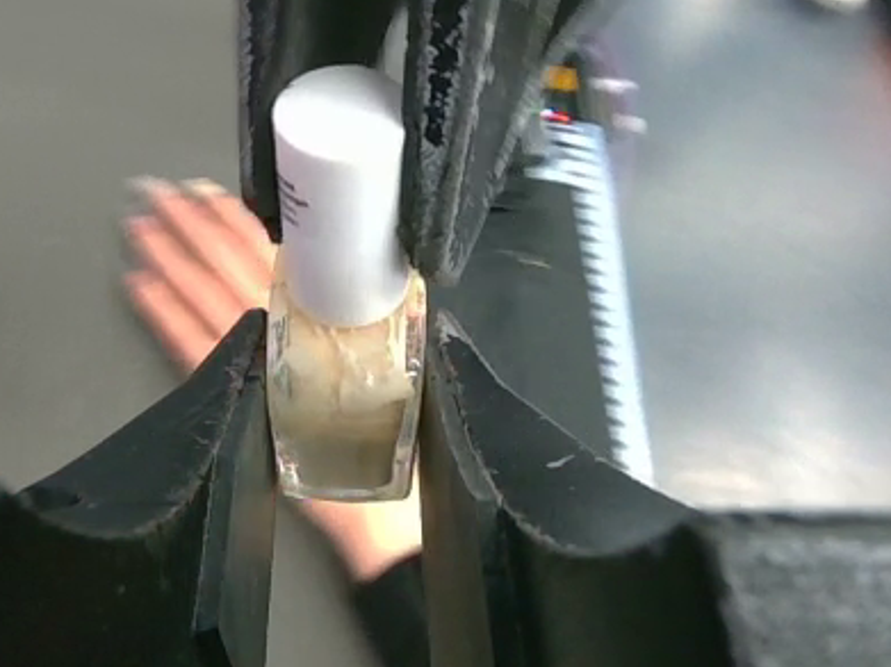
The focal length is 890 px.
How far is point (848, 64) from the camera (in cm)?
65.7
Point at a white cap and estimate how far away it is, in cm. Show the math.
Location: (338, 119)
Endpoints: (282, 200), (398, 193)
Apparent size = √((398 − 282)² + (200 − 193)²) = 116 px
Physical size ≈ 1.3 cm
Distance from the camera = focal length × physical size / apparent size = 890 × 1.3 / 116 = 10.0 cm
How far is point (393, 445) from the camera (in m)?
0.12
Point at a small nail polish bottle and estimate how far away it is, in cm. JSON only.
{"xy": [347, 301], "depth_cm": 10.9}
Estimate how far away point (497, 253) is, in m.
0.48
